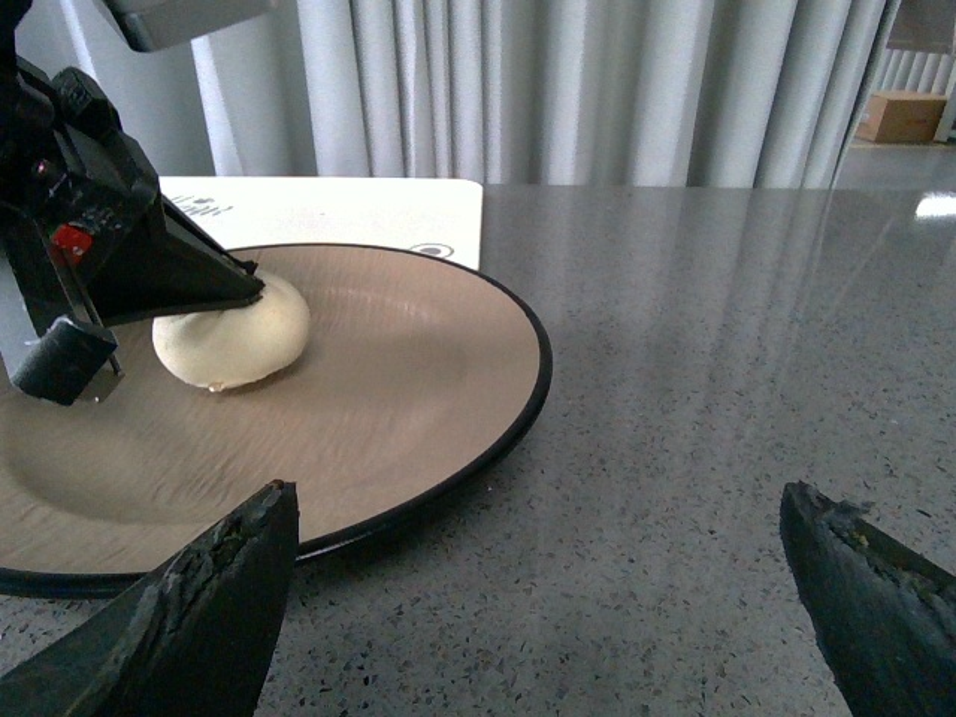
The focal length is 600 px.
1. Could you estimate how far the plate located at 420,380 is from the fingertips of the gripper? Measure in mm. Just the number.
152
